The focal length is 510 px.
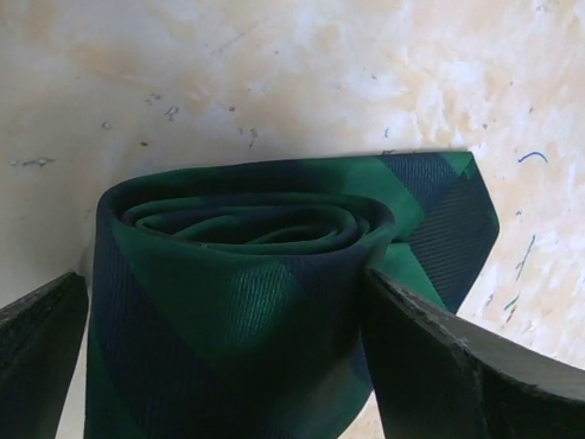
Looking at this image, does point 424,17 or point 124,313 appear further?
point 424,17

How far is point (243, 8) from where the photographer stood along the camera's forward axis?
0.479 ft

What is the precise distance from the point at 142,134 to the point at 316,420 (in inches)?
3.59

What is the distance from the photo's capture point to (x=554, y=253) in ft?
0.938

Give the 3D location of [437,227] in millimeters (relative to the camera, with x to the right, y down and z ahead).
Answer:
(57, 3, 212)

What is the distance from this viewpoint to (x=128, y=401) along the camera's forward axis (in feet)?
0.393

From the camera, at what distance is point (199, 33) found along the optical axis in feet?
0.464

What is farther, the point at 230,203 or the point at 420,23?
the point at 420,23

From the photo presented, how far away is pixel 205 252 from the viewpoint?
0.114 meters

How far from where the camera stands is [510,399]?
7.4 centimetres

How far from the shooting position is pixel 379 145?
0.631 feet

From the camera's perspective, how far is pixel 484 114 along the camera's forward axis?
0.219m

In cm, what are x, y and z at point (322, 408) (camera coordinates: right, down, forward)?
(0.7, 5.0, 13.9)

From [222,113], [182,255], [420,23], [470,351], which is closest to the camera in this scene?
[470,351]

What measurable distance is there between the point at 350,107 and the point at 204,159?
0.185 feet

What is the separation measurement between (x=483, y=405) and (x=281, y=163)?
105mm

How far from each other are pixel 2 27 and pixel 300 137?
94mm

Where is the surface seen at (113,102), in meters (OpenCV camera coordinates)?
(-0.049, -0.032, 0.134)

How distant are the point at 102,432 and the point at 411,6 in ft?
0.535

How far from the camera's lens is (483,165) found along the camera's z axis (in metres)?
0.229

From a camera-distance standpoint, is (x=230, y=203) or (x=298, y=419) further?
(x=230, y=203)

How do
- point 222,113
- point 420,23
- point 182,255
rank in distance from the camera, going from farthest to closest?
point 420,23 > point 222,113 > point 182,255
